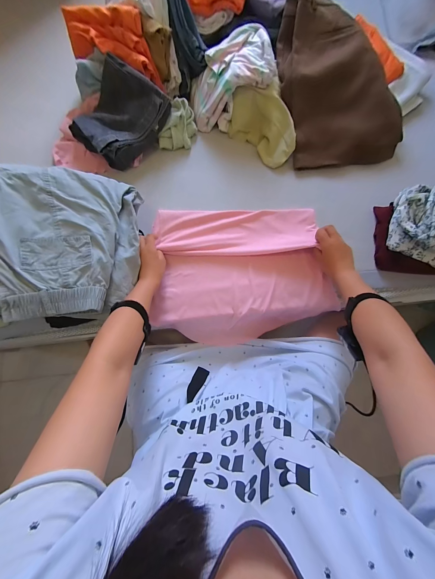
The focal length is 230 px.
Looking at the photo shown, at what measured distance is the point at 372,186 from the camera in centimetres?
60.3

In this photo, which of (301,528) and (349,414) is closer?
(301,528)

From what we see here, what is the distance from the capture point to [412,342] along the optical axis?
1.021 ft

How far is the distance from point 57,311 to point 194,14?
0.822m

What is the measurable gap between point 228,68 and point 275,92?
0.131 m

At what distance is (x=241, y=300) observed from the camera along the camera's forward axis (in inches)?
22.48

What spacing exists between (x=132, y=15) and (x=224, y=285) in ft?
2.200

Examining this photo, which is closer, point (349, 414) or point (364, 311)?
point (364, 311)

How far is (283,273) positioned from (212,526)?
0.479m

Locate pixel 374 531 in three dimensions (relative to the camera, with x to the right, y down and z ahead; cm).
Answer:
(12.8, 19.7, 18.8)

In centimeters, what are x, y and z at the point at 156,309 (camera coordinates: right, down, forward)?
(-15.0, 5.0, 57.1)

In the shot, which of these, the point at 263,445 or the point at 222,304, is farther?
the point at 222,304

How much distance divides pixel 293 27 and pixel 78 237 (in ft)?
2.435

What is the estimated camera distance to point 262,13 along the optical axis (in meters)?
0.594

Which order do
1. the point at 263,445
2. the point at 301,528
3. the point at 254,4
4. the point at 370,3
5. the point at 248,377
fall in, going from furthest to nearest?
the point at 370,3 → the point at 254,4 → the point at 248,377 → the point at 263,445 → the point at 301,528

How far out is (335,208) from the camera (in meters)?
0.622

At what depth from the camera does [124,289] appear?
1.563 feet

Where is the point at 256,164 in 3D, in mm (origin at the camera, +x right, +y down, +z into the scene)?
(113, -358, 661)

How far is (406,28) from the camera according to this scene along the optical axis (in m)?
0.700

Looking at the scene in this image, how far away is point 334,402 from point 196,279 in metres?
0.405

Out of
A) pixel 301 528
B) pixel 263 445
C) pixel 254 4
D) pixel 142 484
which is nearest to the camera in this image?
pixel 301 528

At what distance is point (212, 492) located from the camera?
0.242 meters

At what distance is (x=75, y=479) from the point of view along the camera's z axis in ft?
0.683
